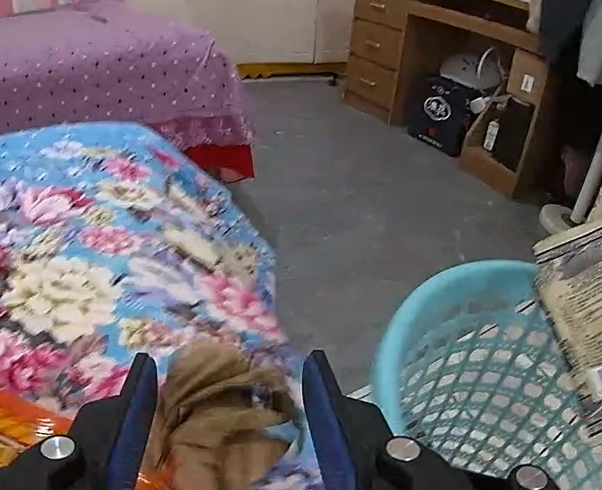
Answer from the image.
What's the camera's distance to the spot at pixel (392,119), in centimeters? Roughly is fine.

roughly 206 cm

How far is the spot at pixel (396,130) from me, looking through this camera, in centimeters? Roughly is fine.

roughly 204 cm

What's the distance from my viewpoint to the spot at pixel (300,279), in centimeters? Roughly is fine.

roughly 106 cm

Tell me the distance from the camera to the spot at pixel (122,154). (Unit: centimeters) Roughly is fine.

roughly 35 cm

please estimate depth for the spot at pixel (133,77)
(Unit: centimeters) Roughly is fine.

roughly 87 cm

